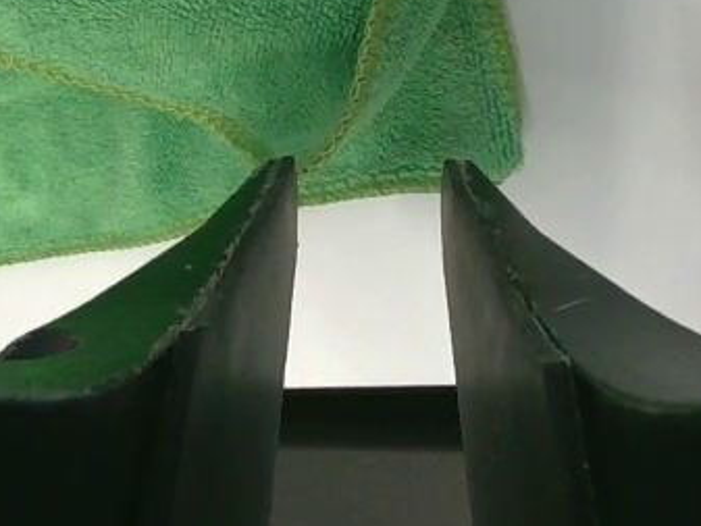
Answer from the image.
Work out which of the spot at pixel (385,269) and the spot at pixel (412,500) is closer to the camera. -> the spot at pixel (385,269)
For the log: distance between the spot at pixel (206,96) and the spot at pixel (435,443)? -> 11.8 centimetres
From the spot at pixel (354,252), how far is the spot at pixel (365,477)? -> 7.7 centimetres
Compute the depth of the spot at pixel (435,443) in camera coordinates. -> 23.6 centimetres
